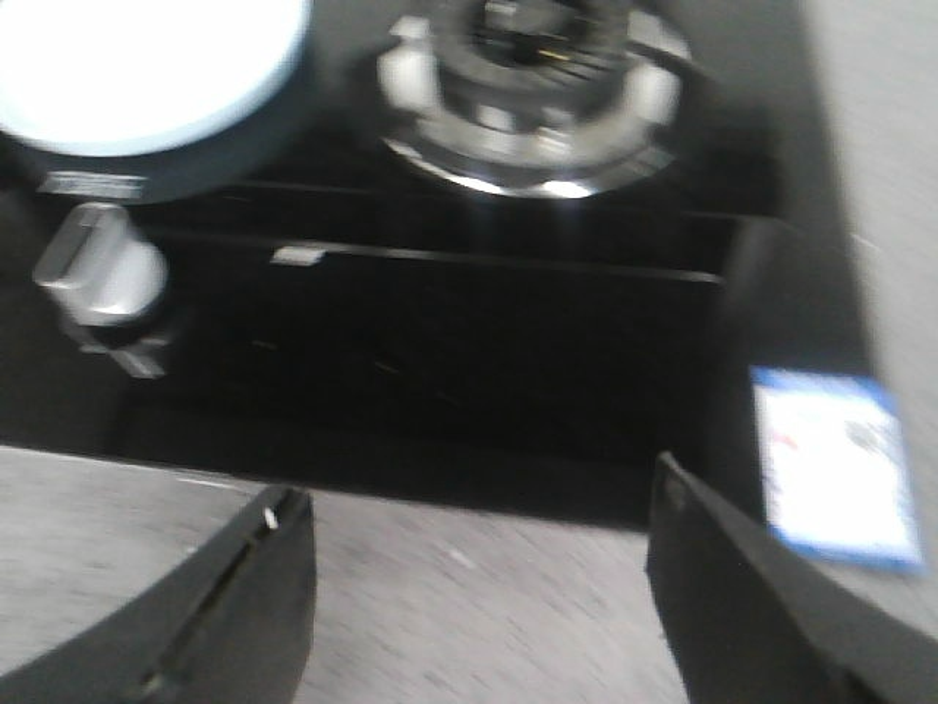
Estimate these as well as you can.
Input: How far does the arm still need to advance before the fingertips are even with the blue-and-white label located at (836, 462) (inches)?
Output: 5.3 inches
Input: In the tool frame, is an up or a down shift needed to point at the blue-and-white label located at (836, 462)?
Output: Down
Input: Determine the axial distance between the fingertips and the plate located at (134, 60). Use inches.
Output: 13.5 inches
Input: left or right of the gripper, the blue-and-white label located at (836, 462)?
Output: Right
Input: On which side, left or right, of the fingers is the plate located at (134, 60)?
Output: Left
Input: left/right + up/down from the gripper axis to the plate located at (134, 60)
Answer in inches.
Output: 7.6 inches left; 2.8 inches up
